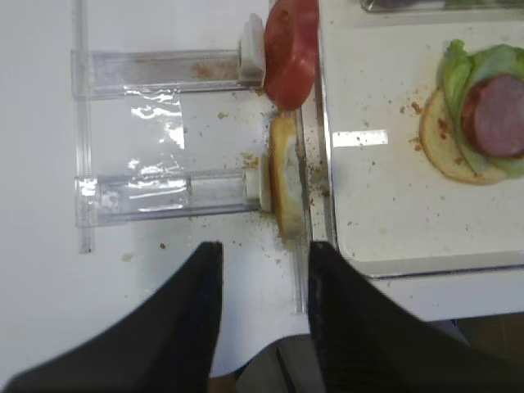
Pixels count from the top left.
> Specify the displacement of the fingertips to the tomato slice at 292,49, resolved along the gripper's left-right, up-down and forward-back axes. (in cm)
2.2 to the right, 5.1 up, 19.8 forward
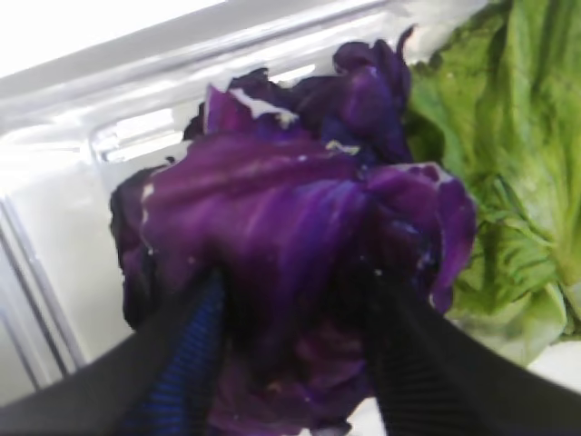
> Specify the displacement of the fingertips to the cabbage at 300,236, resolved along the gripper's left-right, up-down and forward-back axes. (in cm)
0.1 to the right, 2.4 up, 0.9 back
